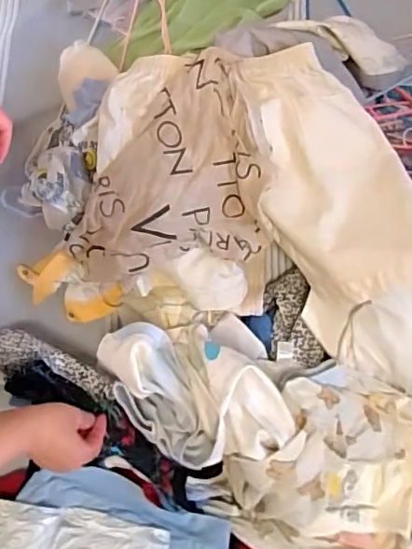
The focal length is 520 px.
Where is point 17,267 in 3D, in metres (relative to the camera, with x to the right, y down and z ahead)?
(-0.278, -0.014, 0.759)

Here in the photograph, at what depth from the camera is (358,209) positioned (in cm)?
72.0

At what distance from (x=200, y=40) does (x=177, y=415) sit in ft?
1.726

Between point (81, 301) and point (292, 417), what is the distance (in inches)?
12.56

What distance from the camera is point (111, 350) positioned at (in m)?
0.672

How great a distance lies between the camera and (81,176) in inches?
27.03

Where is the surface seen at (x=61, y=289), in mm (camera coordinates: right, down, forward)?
(-212, 17, 766)

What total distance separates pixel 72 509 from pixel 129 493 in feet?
0.239

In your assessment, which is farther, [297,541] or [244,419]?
[297,541]

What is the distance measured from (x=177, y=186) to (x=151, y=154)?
55 mm

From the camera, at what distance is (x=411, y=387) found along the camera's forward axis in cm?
70.9

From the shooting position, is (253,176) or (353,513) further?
(353,513)

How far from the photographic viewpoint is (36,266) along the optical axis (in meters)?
0.758

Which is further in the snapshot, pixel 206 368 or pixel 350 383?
pixel 350 383

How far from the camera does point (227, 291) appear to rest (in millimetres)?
732

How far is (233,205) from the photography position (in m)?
0.715

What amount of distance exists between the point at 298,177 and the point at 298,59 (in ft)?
0.584

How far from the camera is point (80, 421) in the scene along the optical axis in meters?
0.611

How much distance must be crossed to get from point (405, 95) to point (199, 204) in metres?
0.380

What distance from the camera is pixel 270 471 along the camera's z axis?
0.651 m

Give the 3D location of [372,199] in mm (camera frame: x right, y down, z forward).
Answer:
(219, -105, 720)
